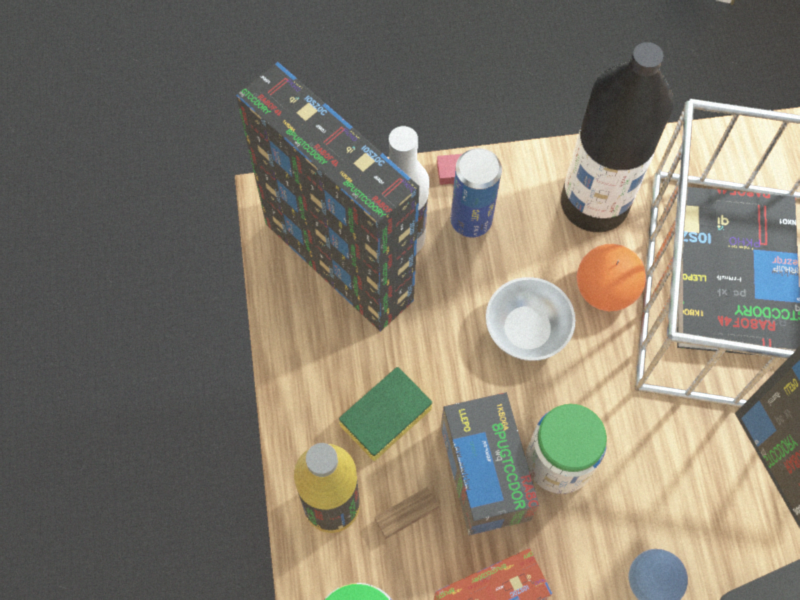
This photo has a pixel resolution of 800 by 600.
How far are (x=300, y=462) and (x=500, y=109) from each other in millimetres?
1373

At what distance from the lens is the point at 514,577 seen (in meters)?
1.152

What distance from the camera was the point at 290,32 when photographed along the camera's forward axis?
7.832 ft

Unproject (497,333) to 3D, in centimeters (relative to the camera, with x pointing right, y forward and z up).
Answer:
(11.6, 130.8, -4.0)

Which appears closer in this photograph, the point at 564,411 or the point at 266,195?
the point at 564,411

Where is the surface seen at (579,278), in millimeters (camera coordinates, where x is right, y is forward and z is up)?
(212, 1303, 25)

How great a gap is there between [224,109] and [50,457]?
795mm

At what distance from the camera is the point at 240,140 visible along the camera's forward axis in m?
2.280

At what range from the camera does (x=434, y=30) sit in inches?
94.19

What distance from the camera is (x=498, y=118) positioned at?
7.567 ft

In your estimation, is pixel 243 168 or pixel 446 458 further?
pixel 243 168

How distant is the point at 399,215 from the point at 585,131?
266 millimetres

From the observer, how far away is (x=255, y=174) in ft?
4.121

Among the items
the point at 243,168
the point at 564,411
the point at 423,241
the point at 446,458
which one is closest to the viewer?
the point at 564,411

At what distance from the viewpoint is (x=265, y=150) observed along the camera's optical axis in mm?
1166

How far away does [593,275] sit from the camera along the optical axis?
1.282m

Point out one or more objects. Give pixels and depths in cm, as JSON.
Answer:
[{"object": "can", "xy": [475, 192], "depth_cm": 126.0}, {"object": "bottle", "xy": [617, 141], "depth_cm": 118.2}]

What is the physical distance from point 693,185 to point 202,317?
1.059 meters
